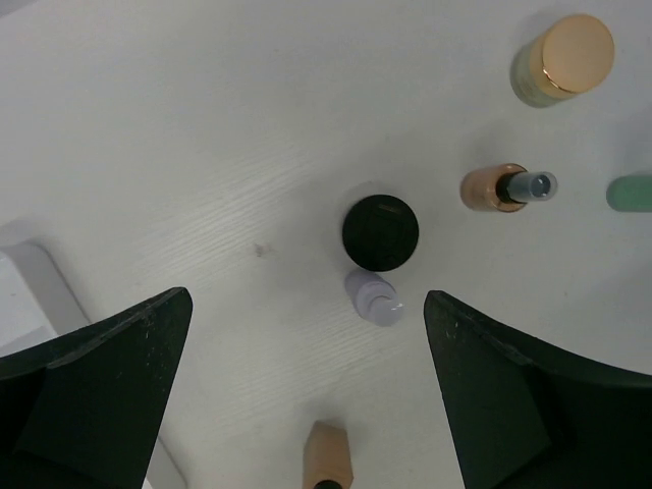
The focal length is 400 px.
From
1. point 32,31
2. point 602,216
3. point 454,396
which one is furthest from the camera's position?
point 602,216

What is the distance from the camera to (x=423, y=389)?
1.180ft

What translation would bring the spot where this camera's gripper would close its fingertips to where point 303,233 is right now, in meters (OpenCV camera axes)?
(-0.011, -0.032, 0.189)

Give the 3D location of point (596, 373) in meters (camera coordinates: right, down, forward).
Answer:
(0.050, 0.022, 0.071)

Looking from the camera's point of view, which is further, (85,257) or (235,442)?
(235,442)

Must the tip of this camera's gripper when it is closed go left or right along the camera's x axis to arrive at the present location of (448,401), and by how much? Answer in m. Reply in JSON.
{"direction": "right", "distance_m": 0.045}

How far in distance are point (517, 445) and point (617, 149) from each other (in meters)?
0.36

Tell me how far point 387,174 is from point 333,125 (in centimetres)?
6.0

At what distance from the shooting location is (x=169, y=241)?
33.6 cm

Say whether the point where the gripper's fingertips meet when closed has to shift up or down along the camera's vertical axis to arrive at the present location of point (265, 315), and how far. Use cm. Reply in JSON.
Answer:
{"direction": "down", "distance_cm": 3.9}

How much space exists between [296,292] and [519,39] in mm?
281

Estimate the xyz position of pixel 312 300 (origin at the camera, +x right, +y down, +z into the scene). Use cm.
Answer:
(-0.9, 4.2, 34.6)

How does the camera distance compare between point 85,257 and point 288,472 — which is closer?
point 85,257

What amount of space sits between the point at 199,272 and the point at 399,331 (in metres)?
0.18

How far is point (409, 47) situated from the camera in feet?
1.06

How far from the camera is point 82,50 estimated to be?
31.5 centimetres

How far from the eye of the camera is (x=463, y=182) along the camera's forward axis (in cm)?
33.5

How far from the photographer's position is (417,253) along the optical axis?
34.4 cm

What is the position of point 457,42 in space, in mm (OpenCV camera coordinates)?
(111, -171, 323)

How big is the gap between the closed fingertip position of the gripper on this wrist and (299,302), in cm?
19.9

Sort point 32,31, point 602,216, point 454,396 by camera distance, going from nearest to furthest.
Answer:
point 454,396
point 32,31
point 602,216

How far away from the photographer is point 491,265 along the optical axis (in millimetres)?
347

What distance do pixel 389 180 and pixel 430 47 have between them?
0.11 m

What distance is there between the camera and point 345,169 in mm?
333

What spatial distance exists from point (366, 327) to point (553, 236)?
0.599 feet

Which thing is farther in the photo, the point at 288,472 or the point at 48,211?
the point at 288,472

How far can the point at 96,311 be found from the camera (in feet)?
1.12
